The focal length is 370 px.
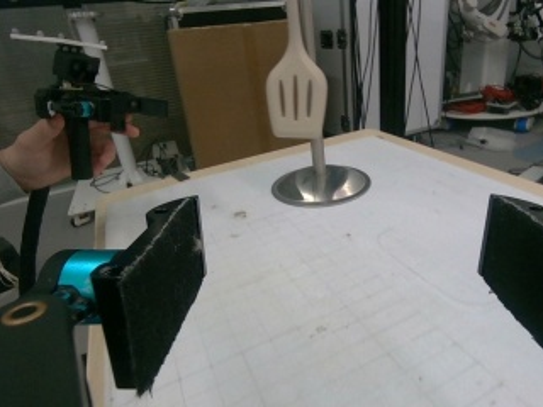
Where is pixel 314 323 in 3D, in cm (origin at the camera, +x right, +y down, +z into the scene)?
(3.6, 9.8, 30.2)

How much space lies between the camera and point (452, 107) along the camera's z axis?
8.865ft

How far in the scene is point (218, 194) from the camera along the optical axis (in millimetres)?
575

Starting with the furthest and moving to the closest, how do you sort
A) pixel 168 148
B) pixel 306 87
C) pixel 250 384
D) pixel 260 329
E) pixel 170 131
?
pixel 170 131
pixel 168 148
pixel 306 87
pixel 260 329
pixel 250 384

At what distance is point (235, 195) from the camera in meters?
0.561

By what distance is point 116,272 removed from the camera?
6.5 centimetres

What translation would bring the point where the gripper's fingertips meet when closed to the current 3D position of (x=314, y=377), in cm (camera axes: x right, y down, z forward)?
(1.2, 11.5, 14.5)

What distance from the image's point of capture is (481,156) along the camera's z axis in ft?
7.288

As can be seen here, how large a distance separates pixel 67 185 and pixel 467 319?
2.726 meters

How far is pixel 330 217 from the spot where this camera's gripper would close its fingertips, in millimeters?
352

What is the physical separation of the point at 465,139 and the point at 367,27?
4.102 ft

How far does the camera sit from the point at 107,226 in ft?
1.738

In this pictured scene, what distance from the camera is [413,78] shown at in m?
2.282

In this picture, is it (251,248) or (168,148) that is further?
(168,148)

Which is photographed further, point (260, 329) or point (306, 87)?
point (306, 87)

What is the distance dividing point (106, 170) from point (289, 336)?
251.9 cm

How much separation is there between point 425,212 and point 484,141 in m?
2.383

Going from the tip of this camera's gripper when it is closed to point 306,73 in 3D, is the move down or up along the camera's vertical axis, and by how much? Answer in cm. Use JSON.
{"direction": "up", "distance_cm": 16.6}

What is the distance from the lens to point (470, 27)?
100.03 inches

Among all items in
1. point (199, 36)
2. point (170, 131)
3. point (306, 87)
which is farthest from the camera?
point (170, 131)

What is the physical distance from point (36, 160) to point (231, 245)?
24.3 centimetres

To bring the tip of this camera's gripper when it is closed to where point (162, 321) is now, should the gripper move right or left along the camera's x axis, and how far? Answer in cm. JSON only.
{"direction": "left", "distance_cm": 4.1}

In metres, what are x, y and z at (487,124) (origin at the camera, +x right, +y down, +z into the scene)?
(1.647, -0.602, 2.661)

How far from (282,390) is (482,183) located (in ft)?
1.298

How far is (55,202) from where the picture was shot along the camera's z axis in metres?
2.387

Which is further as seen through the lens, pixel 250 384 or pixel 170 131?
pixel 170 131

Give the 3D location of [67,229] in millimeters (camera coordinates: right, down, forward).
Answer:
(-1049, 136, 1996)
